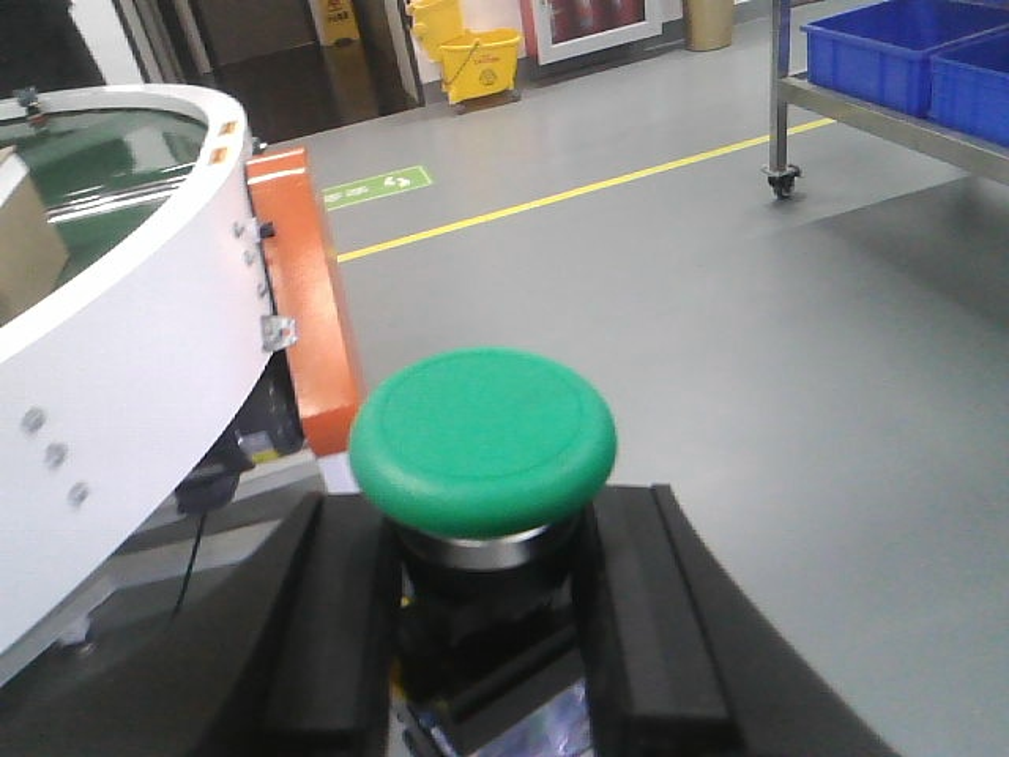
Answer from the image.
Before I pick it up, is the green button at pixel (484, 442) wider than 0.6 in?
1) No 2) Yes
2
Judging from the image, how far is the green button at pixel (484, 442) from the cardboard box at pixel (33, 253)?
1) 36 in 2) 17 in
1
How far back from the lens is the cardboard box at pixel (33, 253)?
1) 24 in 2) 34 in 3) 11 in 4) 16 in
2
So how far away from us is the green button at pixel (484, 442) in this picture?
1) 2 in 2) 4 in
2
